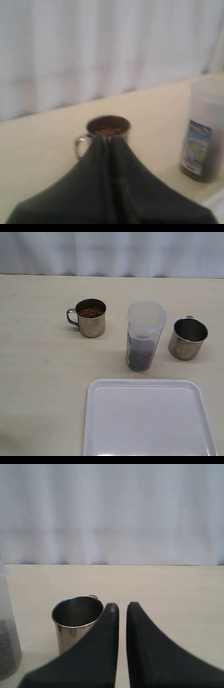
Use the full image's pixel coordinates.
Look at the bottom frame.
Check whether the distance from the camera to the surface at (172, 576) exceeds 60 in. Write 1 for yes and 0 for no.
0
the depth at the surface at (29, 496) in inches? Digits only.
26.4
What's the distance to the surface at (213, 601) from the camera position in inches? Digits only.
22.2
For the log: distance between the surface at (20, 481) and the table at pixel (190, 604) in inches? Digits only.
22.4
Does the table at pixel (190, 604) appear deeper in the image than the surface at (20, 481)? Write 1 for yes and 0 for no.
0
If you measured from the camera, would the surface at (145, 639) or the surface at (142, 557) be closer?
surface at (145, 639)
how far apart the surface at (172, 576) and the surface at (29, 496)
I need it in inches. Digits only.
19.0
What distance is there between the surface at (213, 601) and the surface at (145, 639) in inches? Digits only.
21.2
